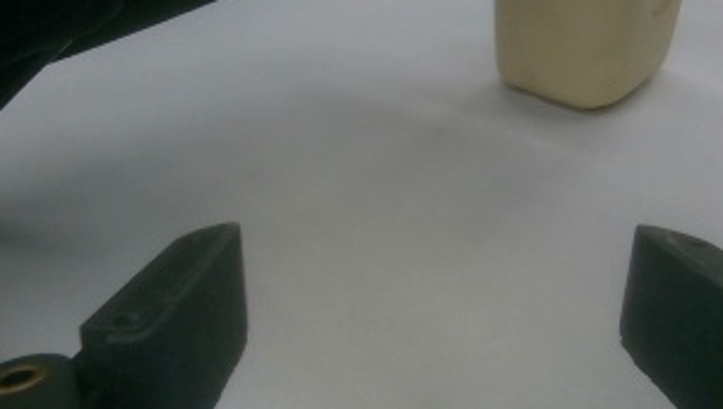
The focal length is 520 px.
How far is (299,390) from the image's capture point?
0.191 metres

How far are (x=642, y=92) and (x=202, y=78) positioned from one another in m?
0.307

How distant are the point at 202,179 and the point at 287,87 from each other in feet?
0.344

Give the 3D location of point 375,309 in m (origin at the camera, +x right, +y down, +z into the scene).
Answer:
(0.006, 0.043, 0.214)

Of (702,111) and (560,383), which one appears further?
(702,111)

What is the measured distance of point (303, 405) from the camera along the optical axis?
0.612ft

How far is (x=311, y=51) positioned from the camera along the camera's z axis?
41.6cm

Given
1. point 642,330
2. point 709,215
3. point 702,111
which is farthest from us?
point 702,111

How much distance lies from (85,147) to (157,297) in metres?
0.325

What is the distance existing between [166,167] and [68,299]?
10.0cm

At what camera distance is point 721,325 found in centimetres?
7.2

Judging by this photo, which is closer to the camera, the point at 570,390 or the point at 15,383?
the point at 15,383

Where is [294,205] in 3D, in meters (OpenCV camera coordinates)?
(-0.034, 0.001, 0.273)

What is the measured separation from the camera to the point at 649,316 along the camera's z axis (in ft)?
0.287

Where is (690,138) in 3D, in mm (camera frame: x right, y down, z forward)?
(171, -34, 263)

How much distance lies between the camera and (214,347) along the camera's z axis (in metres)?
0.082

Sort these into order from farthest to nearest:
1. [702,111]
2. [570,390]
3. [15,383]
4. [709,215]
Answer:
[702,111]
[709,215]
[570,390]
[15,383]

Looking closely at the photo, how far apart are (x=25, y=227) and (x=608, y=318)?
11.81 inches

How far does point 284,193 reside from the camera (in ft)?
0.928

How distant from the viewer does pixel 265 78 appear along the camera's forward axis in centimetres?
39.1

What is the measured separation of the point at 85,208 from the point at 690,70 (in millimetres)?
369

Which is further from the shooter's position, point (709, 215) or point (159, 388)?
point (709, 215)

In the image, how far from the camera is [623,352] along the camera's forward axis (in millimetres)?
181
